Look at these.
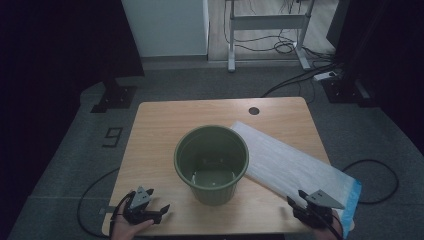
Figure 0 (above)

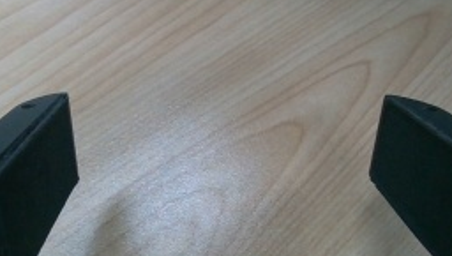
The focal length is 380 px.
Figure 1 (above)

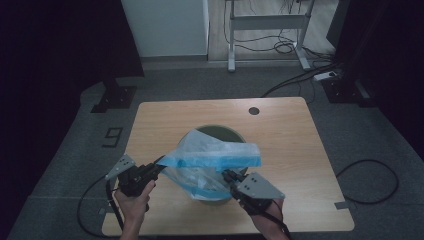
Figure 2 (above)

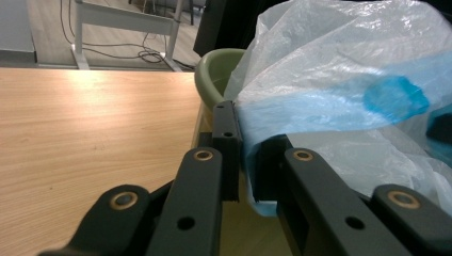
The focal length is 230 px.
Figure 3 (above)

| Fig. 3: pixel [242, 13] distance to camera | 175.3 centimeters |
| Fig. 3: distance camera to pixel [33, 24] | 187.1 centimeters |
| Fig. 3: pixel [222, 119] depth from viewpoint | 9.7 centimeters |
